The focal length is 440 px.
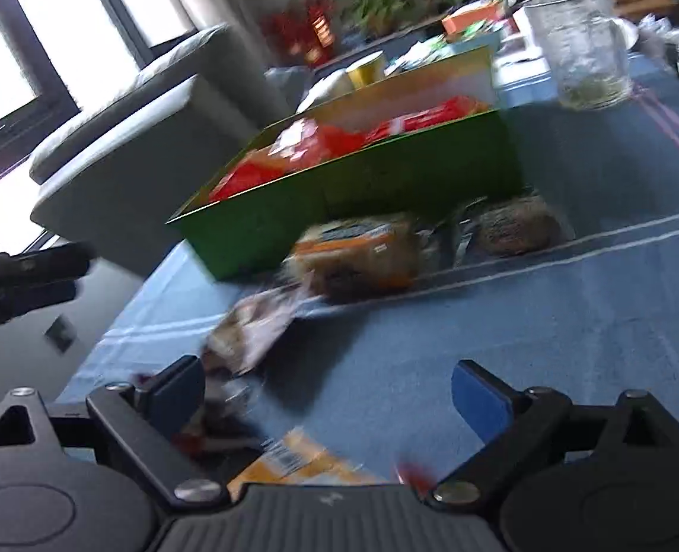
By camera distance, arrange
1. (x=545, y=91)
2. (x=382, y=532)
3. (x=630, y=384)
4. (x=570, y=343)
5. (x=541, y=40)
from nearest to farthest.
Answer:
(x=382, y=532) < (x=630, y=384) < (x=570, y=343) < (x=541, y=40) < (x=545, y=91)

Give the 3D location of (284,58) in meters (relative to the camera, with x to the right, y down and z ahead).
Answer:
(-0.305, -1.216, 2.249)

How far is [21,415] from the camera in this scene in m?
0.067

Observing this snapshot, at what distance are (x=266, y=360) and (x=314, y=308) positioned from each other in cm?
4.3

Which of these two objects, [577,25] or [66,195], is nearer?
[577,25]

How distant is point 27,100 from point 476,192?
5.058 feet

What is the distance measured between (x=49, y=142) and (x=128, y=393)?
88.8 cm

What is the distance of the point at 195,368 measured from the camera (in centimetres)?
11.8

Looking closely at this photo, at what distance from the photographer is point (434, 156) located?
232mm

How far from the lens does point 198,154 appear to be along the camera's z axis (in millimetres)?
642

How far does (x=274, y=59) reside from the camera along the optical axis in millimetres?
2233

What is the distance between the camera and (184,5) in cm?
192.8

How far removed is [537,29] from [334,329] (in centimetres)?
27.3

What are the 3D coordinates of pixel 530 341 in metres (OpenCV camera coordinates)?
(0.079, 0.028, 0.170)

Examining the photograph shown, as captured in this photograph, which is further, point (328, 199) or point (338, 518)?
point (328, 199)

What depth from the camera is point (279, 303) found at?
0.815 ft

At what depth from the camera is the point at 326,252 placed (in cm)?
24.4

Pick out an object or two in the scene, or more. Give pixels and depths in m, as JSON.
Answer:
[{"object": "orange packet", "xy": [300, 463], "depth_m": 0.172}]
